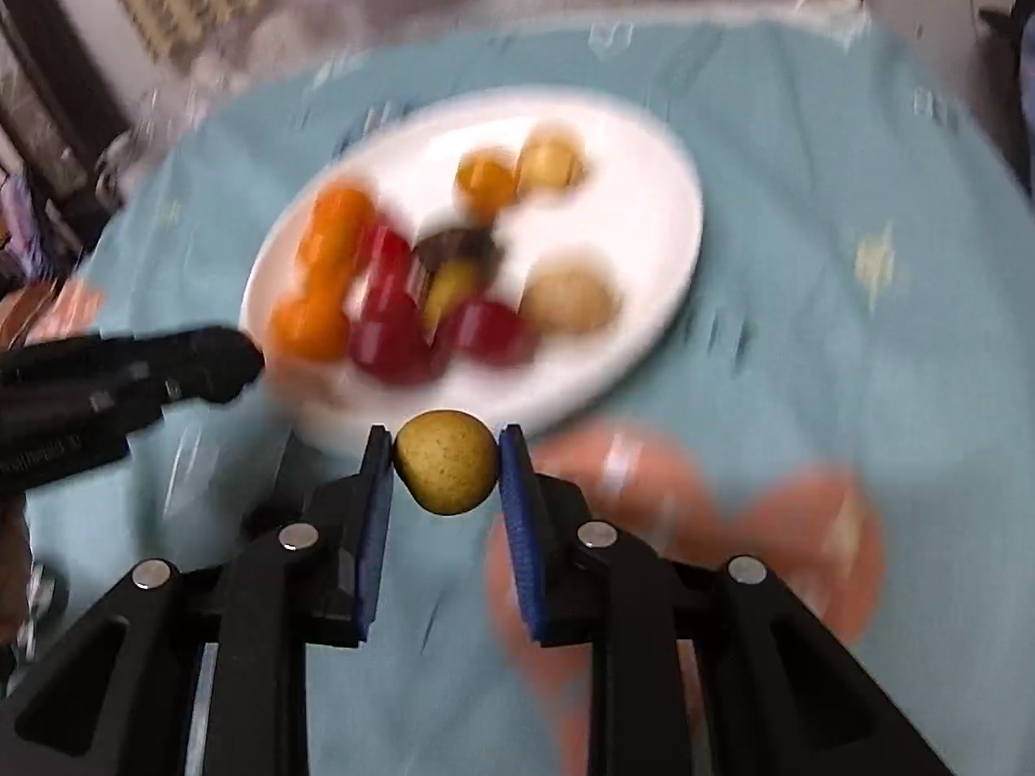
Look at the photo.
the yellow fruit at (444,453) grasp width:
1.0 in
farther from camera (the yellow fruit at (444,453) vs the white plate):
the white plate
